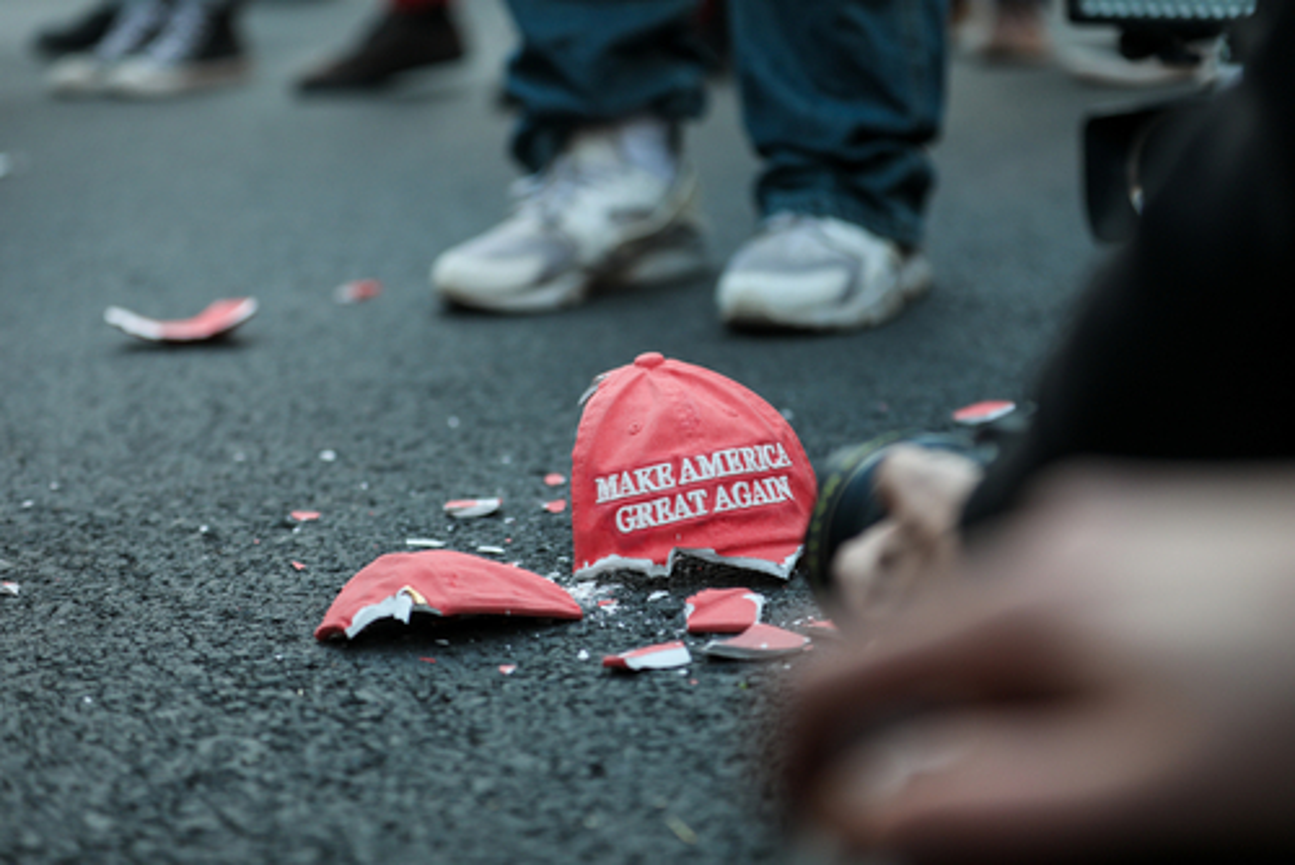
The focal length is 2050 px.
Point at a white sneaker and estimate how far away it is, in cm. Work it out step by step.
Location: (578, 231)
Endpoints: (436, 288), (692, 187)
Apparent span = √((692 - 436)² + (288 - 187)²) = 275 px
Physical span ≈ 26.2 cm
Distance from the camera = focal length × physical span / apparent span = 2050 × 26.2 / 275 = 195.3 cm
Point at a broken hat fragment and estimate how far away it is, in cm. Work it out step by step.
Location: (441, 591)
Endpoints: (332, 602), (563, 589)
Apparent span = √((563 - 332)² + (602 - 589)²) = 231 px
Physical span ≈ 12.8 cm
Distance from the camera = focal length × physical span / apparent span = 2050 × 12.8 / 231 = 113.6 cm
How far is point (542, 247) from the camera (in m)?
1.902
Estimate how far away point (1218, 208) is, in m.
0.799
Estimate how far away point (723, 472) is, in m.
1.200
